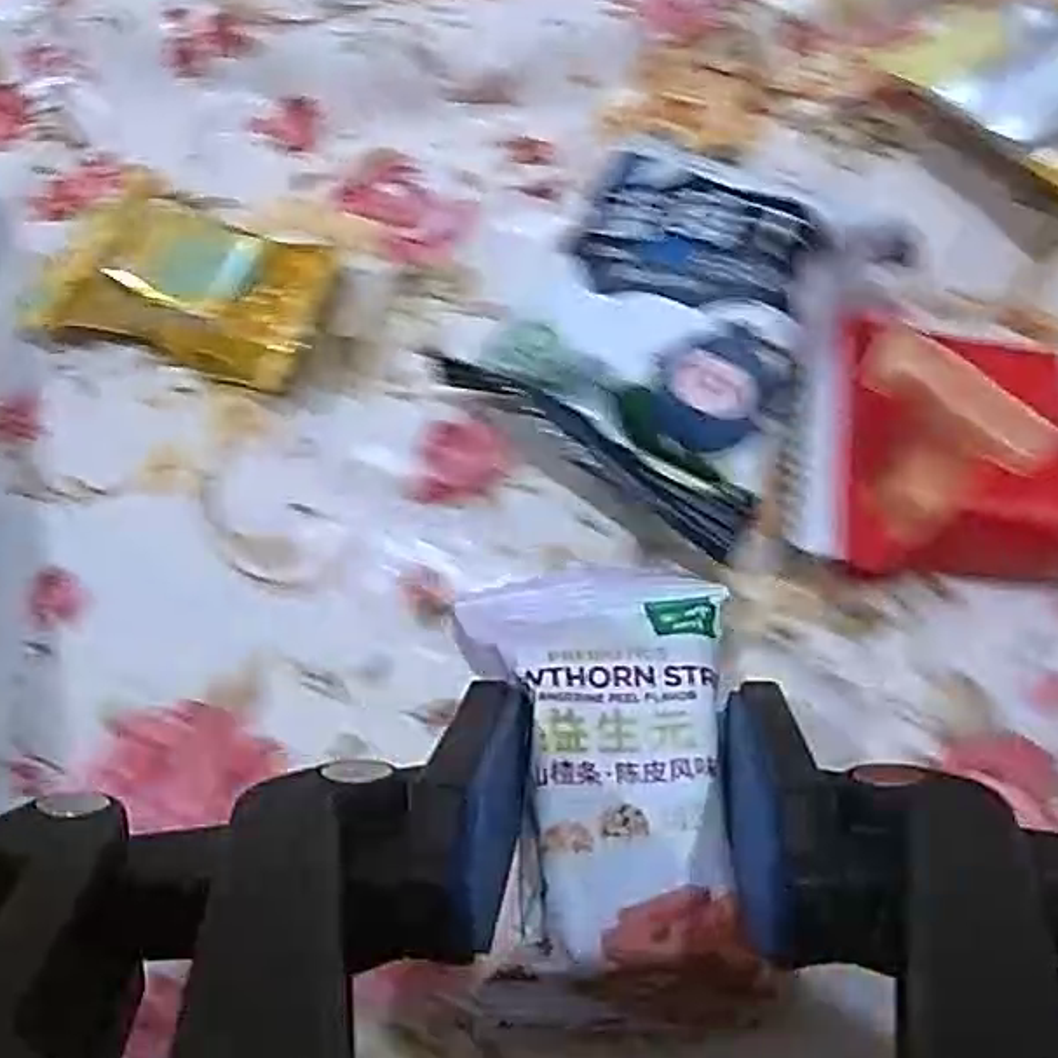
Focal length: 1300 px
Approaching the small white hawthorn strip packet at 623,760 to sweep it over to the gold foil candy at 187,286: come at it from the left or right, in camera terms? right
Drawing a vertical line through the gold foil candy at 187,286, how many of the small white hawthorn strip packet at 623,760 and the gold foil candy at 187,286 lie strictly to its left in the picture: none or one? none
